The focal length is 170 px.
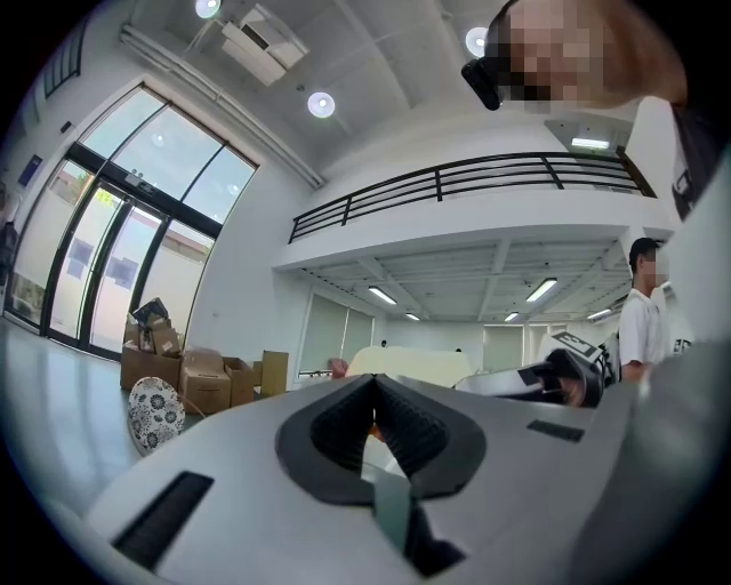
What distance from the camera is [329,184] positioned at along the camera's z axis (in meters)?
3.729

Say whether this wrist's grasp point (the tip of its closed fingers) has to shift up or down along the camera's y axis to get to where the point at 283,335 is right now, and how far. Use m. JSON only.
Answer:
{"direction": "down", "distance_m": 0.889}

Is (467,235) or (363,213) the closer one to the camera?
(467,235)

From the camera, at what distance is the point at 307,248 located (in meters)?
2.732

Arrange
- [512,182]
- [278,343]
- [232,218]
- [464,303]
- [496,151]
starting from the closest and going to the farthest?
1. [512,182]
2. [496,151]
3. [232,218]
4. [278,343]
5. [464,303]

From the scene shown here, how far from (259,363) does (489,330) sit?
7.286m

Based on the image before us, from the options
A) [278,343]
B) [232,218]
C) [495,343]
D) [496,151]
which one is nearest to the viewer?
[496,151]

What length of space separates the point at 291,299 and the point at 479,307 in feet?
16.832

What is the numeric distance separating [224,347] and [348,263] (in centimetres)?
268.5

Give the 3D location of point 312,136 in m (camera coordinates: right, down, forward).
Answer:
(-1.369, -3.871, 3.338)

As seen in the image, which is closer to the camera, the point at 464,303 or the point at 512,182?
the point at 512,182

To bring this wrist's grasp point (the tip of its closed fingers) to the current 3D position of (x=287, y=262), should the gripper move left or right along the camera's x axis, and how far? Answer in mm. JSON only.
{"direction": "left", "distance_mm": 1460}

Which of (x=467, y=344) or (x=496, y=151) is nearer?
(x=496, y=151)

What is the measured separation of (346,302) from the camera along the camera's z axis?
5.361 m

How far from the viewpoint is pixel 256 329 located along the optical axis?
2911mm

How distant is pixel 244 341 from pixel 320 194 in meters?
3.575

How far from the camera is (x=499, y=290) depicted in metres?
3.266

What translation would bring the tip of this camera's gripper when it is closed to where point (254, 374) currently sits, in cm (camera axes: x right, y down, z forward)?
(-152.2, 105.8, 183.0)

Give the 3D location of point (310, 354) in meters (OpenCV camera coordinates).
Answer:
(-1.453, 1.615, 4.123)

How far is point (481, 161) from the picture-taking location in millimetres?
1772

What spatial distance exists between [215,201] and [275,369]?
347.6 centimetres

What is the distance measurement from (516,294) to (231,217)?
241.15 inches

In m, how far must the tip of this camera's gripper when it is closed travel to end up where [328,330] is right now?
4.895

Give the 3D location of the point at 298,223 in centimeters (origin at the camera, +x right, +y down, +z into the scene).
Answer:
(-154.1, -153.1, 358.2)

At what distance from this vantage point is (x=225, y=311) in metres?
2.449

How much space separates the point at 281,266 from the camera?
309.6cm

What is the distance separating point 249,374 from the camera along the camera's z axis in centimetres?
188.6
